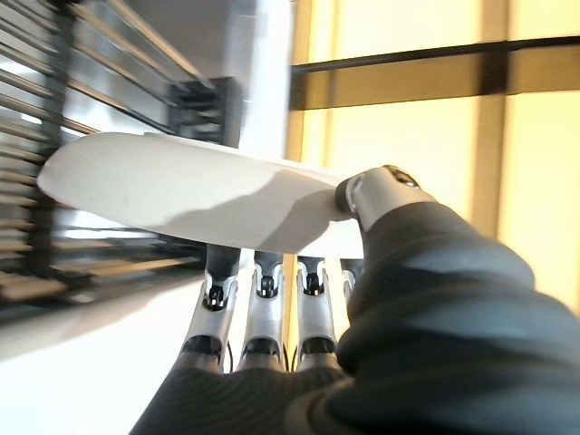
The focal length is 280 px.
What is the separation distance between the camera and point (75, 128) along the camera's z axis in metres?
0.215

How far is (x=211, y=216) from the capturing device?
109 millimetres

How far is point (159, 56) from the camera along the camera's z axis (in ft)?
0.888

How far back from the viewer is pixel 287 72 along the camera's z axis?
381mm

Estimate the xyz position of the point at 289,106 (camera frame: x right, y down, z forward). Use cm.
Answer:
(0.2, -16.4, 39.3)

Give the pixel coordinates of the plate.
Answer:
(191, 190)

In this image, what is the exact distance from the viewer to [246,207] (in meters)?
0.108

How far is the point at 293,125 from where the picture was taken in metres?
0.408

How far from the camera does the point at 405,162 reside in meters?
0.404

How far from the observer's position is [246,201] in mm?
109
